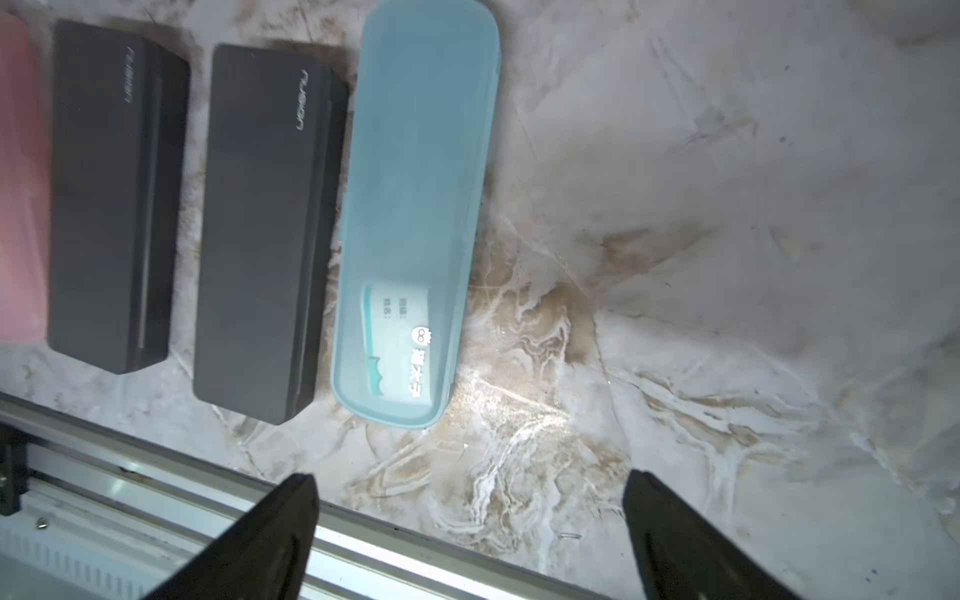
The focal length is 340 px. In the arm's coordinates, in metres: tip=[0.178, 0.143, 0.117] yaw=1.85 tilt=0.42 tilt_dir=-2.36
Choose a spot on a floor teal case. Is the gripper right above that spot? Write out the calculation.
Floor teal case: at (428, 78)
Where the gripper would land: (514, 372)
Offset right in the image ≈ -0.043 m
Offset up in the image ≈ 0.148 m
Image right, in the arm's axes = (cos(yaw), sin(yaw)) = (cos(1.85), sin(1.85)) = (-0.276, 0.961)
Image up, in the arm's axes = (-sin(yaw), cos(yaw)) = (-0.961, -0.276)
Move = offset right * image right + offset up * image up = -0.043 * (-0.276, 0.961) + 0.148 * (-0.961, -0.276) = (-0.130, -0.082) m
Target = tip + move = (0.178, 0.143) + (-0.130, -0.082) = (0.048, 0.061) m
Length of the move = sqrt((-0.130)^2 + (-0.082)^2) = 0.154 m
Lined up (within 0.02 m)? 0.154 >= 0.02, so no
